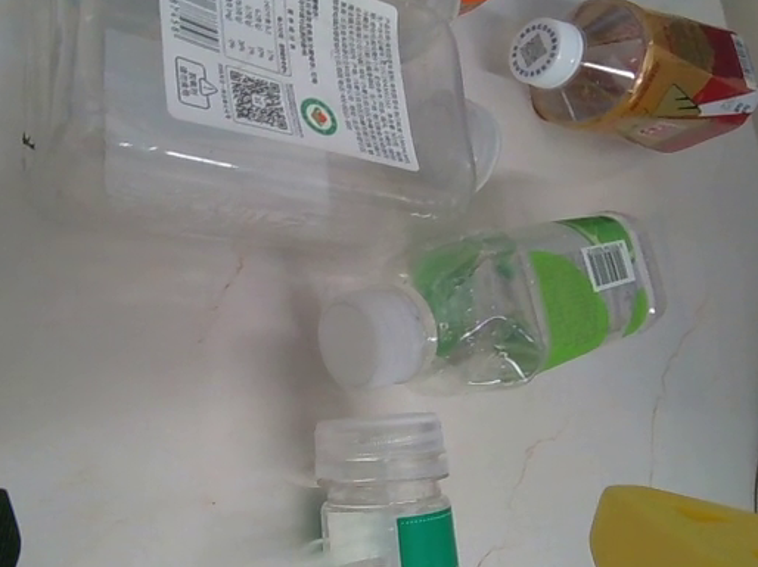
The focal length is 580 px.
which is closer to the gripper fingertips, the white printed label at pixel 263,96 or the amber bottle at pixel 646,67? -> The white printed label
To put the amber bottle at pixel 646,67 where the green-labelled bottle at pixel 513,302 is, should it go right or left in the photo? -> Left
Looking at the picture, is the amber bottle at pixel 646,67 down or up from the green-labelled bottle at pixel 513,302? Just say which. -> Up
